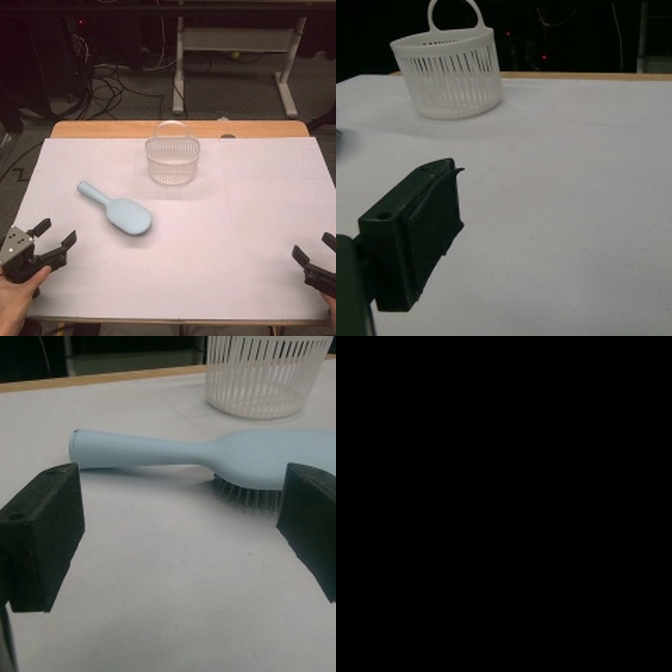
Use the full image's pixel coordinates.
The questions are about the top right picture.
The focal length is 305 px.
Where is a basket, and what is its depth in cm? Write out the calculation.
Location: (450, 75)
Endpoints: (403, 78), (493, 42)
Span in pixels = √((493 − 403)² + (78 − 42)²) = 97 px
Real span ≈ 12.2 cm
Distance from the camera = focal length × real span / span in pixels = 305 × 12.2 / 97 = 38.4 cm
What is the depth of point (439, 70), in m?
0.35
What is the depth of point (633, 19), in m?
1.53
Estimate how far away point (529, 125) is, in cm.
35.3
